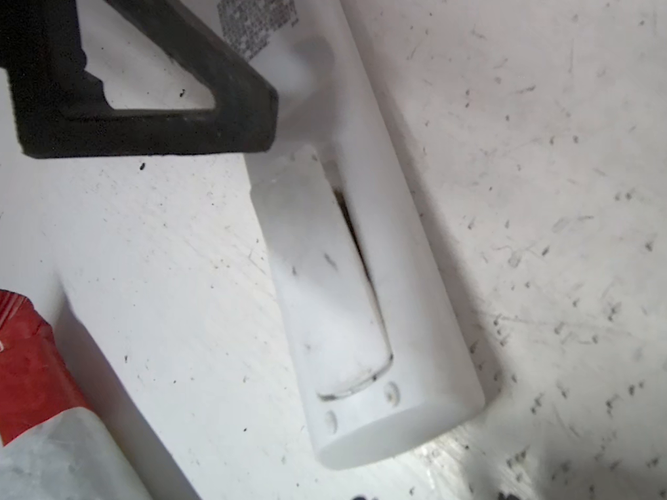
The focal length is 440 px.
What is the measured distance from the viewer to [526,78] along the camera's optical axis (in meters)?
0.116

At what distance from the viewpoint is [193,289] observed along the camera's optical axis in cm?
19.0

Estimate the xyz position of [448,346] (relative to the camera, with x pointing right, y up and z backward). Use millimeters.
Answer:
(29, -23, -108)

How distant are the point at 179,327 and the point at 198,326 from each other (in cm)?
1.1

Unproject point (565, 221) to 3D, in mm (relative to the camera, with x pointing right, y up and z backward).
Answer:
(60, 7, -105)

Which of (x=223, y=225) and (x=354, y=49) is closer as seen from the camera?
(x=354, y=49)

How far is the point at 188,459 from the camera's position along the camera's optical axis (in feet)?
0.584

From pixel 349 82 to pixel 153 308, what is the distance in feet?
0.408

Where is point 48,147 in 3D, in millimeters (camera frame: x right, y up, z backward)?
(-74, 26, -142)

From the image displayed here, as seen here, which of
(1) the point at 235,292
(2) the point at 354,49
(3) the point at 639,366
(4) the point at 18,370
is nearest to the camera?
(3) the point at 639,366

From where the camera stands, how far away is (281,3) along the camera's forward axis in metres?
0.155

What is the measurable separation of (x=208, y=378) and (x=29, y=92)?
98mm

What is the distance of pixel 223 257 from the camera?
0.181 m

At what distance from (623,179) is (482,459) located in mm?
77

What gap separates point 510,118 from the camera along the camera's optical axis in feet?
0.386

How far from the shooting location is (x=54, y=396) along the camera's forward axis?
0.661 ft

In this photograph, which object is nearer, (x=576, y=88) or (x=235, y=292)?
(x=576, y=88)

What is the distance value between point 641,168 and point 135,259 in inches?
7.84

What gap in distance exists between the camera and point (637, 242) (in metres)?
0.093

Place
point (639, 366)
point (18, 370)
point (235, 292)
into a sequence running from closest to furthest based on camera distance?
point (639, 366), point (235, 292), point (18, 370)

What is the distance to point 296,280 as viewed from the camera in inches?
4.93

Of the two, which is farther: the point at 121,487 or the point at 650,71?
the point at 121,487

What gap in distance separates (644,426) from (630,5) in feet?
0.325
